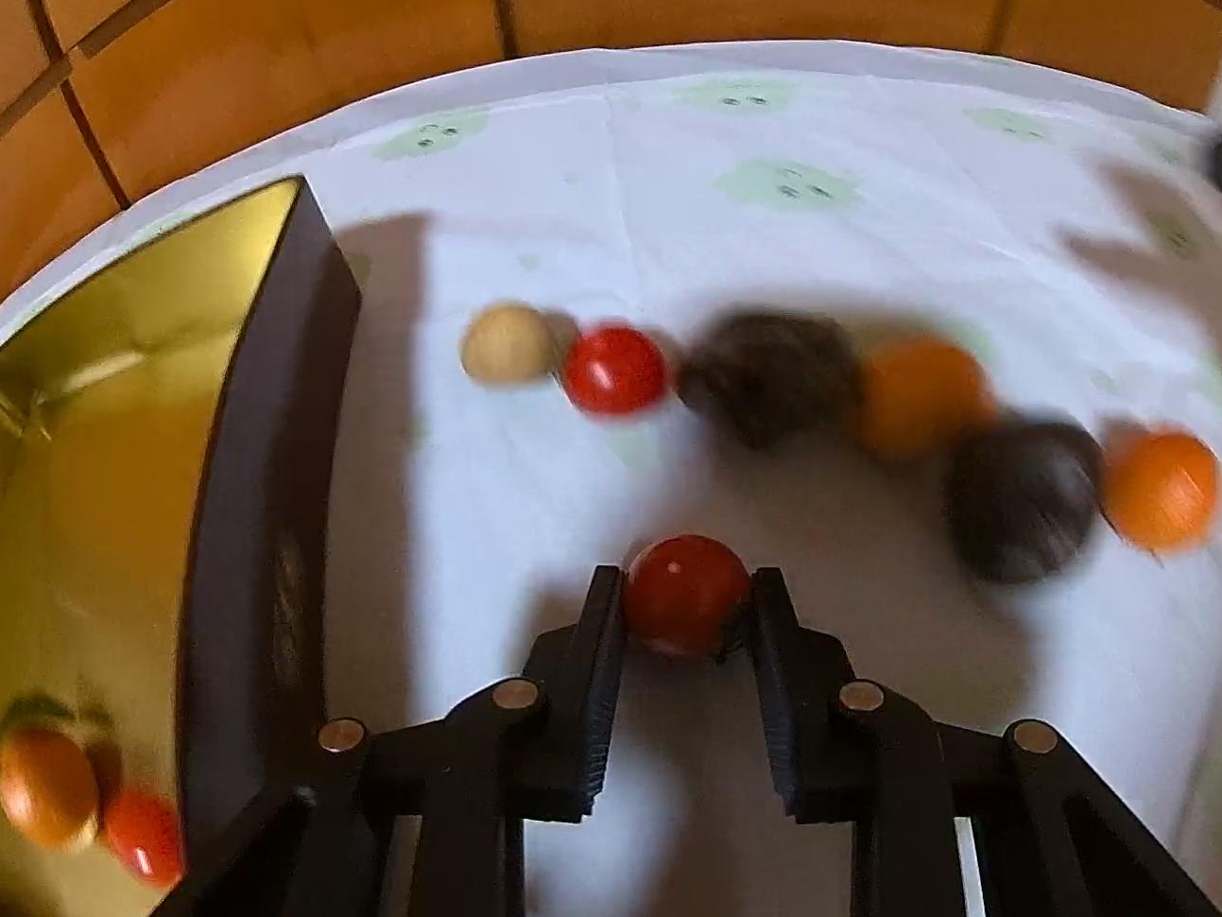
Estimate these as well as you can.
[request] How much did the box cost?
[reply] Can't tell from the photo.
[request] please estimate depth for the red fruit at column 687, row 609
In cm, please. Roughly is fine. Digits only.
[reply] 10
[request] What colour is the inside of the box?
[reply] The inside of the box is gold.
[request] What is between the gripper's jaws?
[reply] A round red object.
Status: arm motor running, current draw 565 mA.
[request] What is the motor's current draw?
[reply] 565 mA.
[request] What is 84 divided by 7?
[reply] 12.
